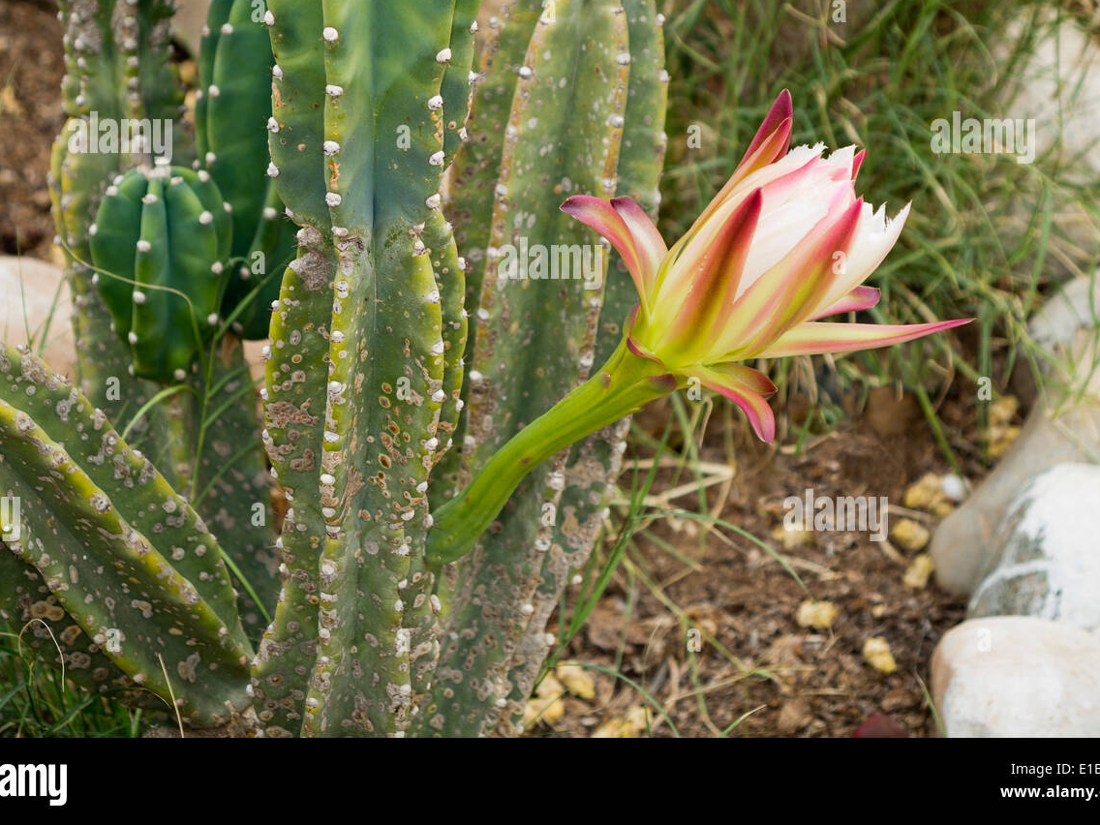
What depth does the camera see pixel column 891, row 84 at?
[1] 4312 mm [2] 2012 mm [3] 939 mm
3
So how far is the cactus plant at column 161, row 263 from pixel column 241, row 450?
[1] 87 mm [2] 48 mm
1
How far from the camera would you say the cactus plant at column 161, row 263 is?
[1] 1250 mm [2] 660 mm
2
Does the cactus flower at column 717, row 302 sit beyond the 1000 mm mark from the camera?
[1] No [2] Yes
1
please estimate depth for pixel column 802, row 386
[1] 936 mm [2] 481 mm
1
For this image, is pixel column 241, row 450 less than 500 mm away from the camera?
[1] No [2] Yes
1
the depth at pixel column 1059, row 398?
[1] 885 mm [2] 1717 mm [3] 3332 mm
1
